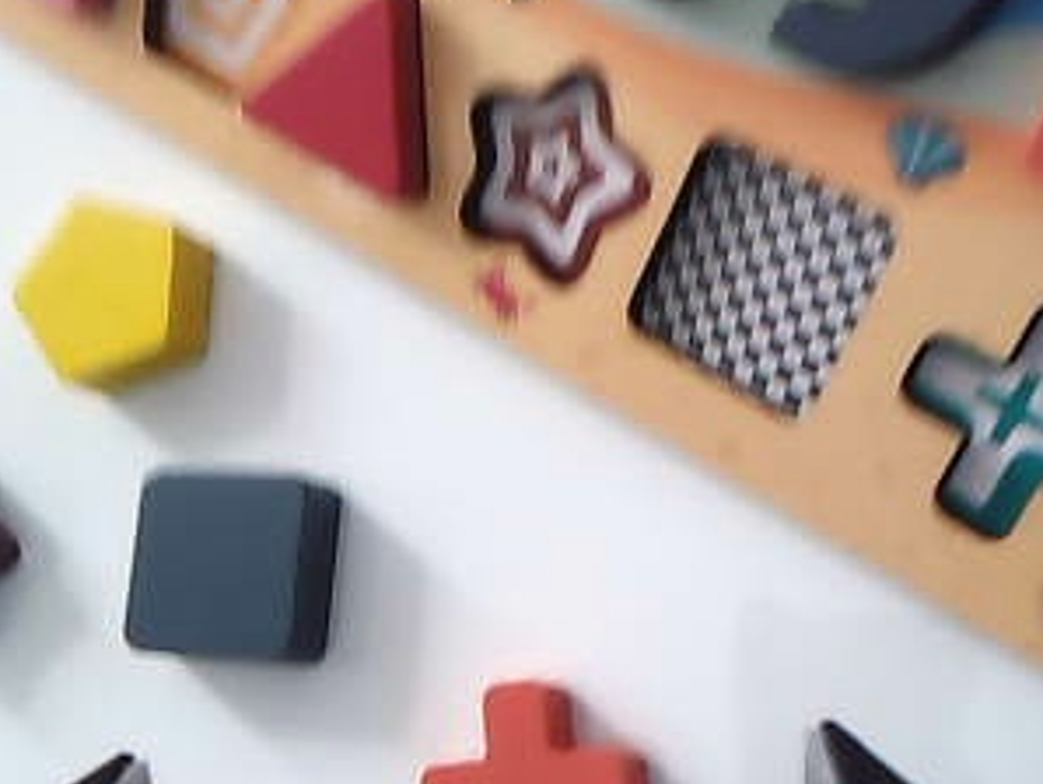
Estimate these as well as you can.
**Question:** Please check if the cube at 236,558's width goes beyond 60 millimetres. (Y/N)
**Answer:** N.

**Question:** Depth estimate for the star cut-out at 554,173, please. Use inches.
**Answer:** 9.9 inches.

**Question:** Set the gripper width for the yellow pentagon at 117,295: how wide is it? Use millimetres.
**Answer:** 35 millimetres.

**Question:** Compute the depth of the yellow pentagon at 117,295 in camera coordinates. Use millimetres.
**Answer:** 279 millimetres.

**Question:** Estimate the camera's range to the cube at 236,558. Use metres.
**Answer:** 0.262 metres.

